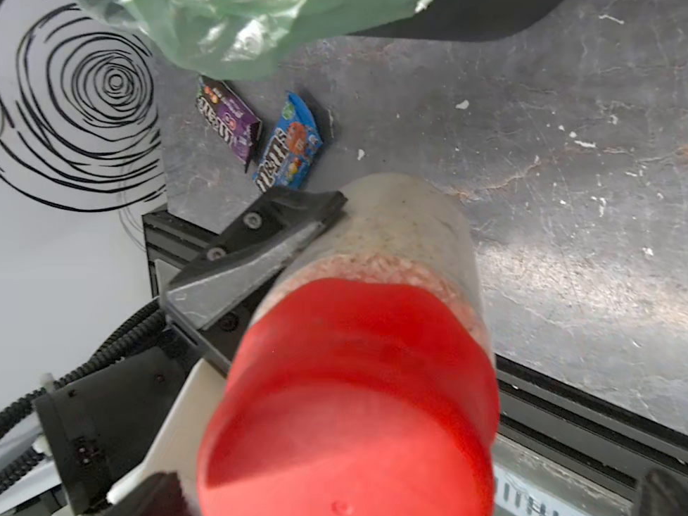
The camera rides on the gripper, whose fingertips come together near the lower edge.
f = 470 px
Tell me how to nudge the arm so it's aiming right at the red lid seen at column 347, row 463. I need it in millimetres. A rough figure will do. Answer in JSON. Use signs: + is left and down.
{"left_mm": 13, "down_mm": -8}
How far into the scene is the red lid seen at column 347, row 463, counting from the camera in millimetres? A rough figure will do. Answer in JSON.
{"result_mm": 92}
